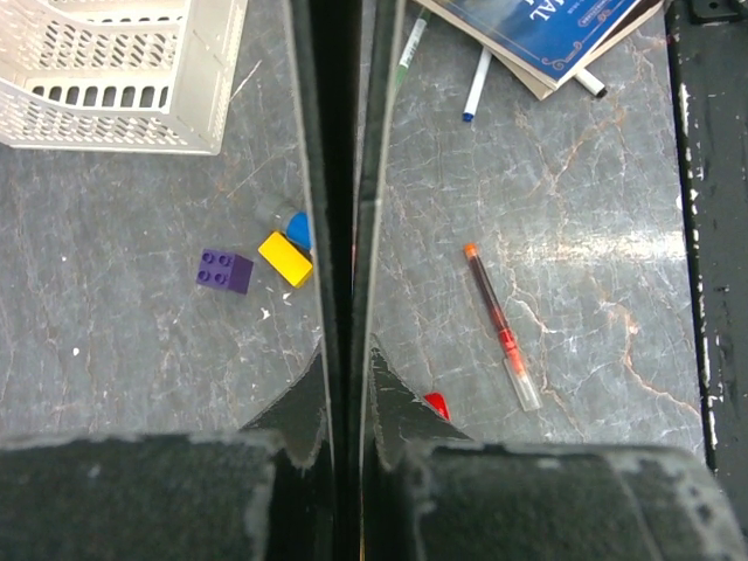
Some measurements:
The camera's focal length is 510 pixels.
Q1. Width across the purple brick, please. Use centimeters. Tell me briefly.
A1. Around 4.4 centimeters across.

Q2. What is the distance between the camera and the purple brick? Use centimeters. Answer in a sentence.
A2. The purple brick sits about 43.5 centimeters away.

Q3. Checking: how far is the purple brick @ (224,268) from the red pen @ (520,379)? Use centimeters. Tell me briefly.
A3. Close to 26.1 centimeters.

